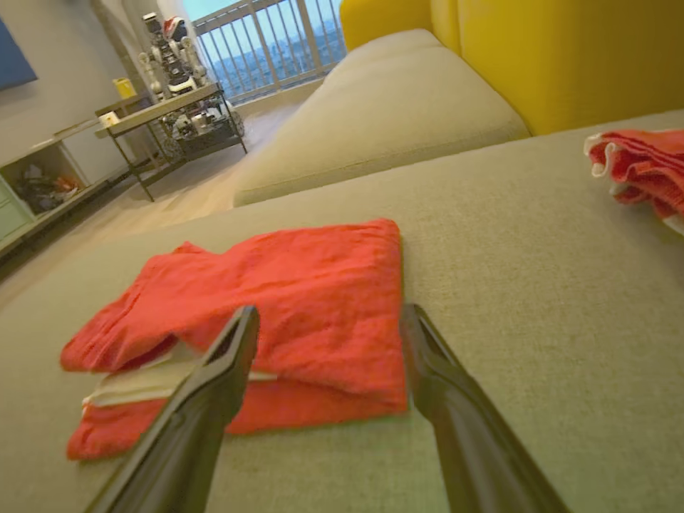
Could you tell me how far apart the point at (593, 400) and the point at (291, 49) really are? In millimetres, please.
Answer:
4177 mm
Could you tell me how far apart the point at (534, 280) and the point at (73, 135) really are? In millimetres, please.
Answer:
2883 mm
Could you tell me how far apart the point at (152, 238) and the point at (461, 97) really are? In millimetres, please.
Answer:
606 mm
